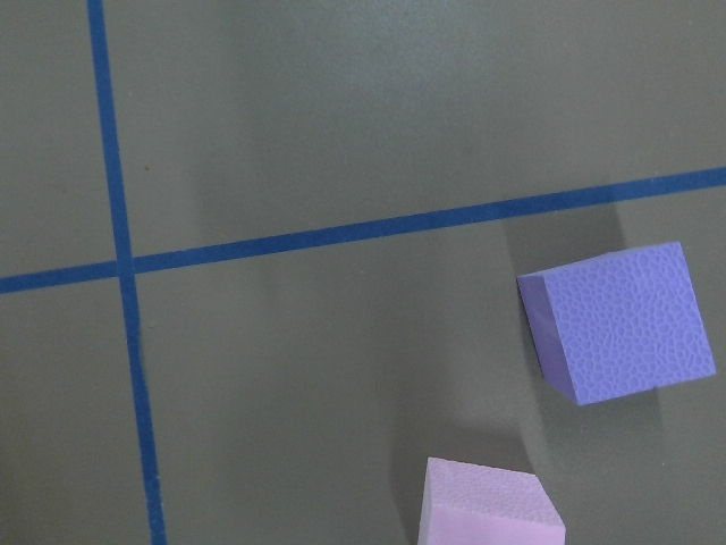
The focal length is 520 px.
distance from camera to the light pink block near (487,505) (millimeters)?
242 mm
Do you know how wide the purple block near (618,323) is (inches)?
3.0 in
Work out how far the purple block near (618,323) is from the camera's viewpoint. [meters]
0.229 m
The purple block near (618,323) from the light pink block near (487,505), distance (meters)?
0.103 m
